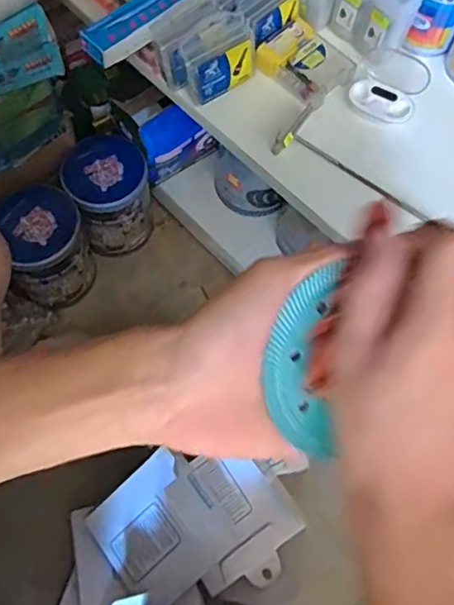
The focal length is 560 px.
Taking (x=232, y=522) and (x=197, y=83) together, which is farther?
(x=232, y=522)

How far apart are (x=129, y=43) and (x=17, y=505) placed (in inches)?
21.69

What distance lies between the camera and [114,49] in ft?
1.57

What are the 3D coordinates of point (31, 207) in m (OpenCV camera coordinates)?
(-0.256, -0.126, 0.709)

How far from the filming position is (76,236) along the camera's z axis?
701mm

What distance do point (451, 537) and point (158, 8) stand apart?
0.47m

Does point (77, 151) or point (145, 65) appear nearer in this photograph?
point (145, 65)

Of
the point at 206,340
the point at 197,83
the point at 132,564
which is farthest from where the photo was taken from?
the point at 132,564

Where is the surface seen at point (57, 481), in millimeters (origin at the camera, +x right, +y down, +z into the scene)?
(-207, 209, 723)

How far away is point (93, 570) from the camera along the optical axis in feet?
2.30

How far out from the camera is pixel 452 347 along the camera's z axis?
0.24 m

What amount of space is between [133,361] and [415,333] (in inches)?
5.03

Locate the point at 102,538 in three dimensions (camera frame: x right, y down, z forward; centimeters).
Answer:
(-14.2, 25.9, 69.0)

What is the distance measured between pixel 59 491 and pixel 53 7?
729mm

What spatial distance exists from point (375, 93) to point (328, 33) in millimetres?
97

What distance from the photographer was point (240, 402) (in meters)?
0.28

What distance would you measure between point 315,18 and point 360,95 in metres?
0.11

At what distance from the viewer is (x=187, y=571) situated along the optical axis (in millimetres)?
679

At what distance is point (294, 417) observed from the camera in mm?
293

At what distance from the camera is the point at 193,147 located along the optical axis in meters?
0.78

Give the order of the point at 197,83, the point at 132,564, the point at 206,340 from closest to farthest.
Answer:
the point at 206,340, the point at 197,83, the point at 132,564

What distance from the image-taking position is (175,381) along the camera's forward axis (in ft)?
0.88

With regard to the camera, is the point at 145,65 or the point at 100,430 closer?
the point at 100,430
